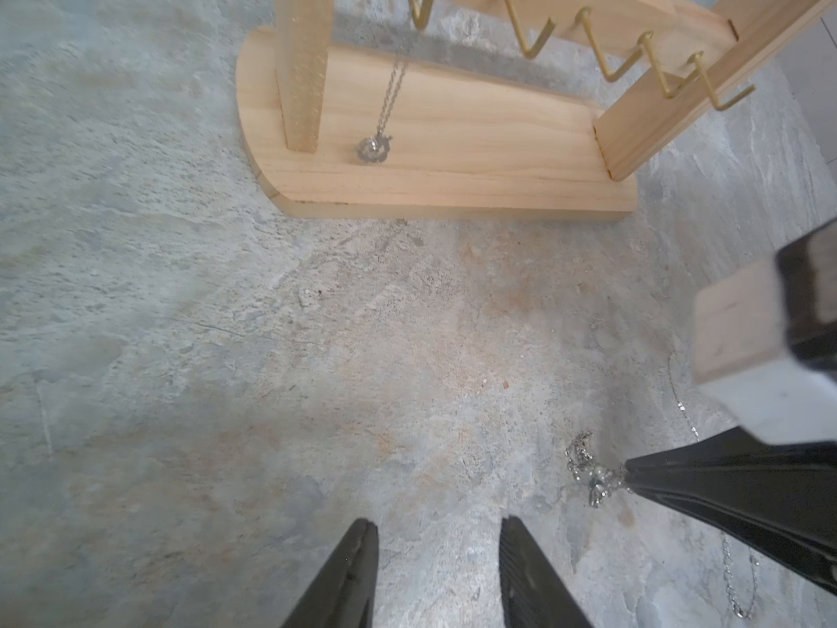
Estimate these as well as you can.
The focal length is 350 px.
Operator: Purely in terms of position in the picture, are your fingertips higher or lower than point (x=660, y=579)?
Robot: In the picture, the fingertips appear higher than point (x=660, y=579).
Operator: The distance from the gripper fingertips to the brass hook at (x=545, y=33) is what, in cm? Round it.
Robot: It measures 17 centimeters.
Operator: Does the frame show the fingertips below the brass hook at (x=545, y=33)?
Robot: Yes.
